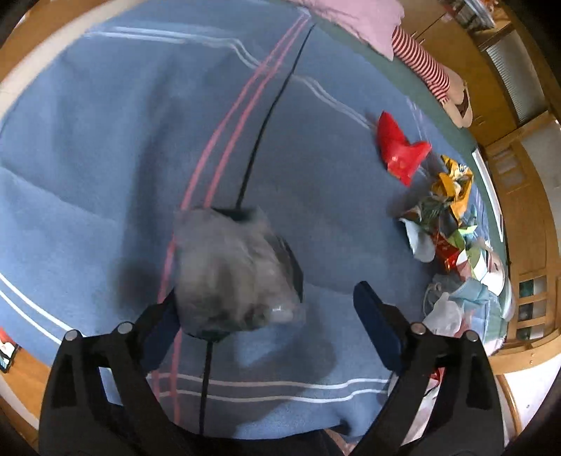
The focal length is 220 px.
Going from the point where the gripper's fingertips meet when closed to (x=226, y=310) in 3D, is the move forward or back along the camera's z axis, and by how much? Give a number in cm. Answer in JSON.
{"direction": "back", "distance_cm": 3.9}

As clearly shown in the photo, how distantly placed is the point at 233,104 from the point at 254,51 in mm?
116

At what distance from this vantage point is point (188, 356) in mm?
110

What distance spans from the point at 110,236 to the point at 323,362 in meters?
0.179

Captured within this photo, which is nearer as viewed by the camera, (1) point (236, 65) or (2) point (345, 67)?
(1) point (236, 65)

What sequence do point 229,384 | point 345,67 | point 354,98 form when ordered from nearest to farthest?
point 229,384
point 354,98
point 345,67

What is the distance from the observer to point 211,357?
116mm

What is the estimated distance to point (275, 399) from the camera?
121mm

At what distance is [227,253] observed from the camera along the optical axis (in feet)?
0.323

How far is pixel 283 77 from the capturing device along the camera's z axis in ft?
0.698

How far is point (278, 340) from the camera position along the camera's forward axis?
136 mm

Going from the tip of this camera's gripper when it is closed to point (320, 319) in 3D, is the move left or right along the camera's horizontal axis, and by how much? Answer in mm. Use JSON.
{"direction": "right", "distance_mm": 38}

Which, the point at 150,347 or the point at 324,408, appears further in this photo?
the point at 324,408

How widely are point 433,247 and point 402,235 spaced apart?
0.143 feet

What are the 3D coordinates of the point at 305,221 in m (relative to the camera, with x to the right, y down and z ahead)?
(0.027, -0.003, 0.170)

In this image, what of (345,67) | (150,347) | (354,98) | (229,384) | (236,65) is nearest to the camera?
(150,347)

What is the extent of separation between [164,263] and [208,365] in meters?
0.071

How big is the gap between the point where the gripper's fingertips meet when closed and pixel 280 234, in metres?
0.040

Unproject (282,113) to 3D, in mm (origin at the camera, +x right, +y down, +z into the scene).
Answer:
(11, -111, 193)

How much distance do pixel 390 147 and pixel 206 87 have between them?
0.222m

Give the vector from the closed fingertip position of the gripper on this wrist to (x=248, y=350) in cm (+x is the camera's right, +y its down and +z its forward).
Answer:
(-1.5, 4.8, -0.4)

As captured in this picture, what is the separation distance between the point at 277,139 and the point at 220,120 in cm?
5.4

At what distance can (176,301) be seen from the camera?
90 mm

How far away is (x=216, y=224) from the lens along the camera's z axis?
0.105 metres

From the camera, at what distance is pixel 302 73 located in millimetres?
233

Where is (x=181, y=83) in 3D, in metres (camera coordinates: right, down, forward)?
(-0.083, -0.132, 0.156)

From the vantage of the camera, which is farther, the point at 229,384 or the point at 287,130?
the point at 287,130
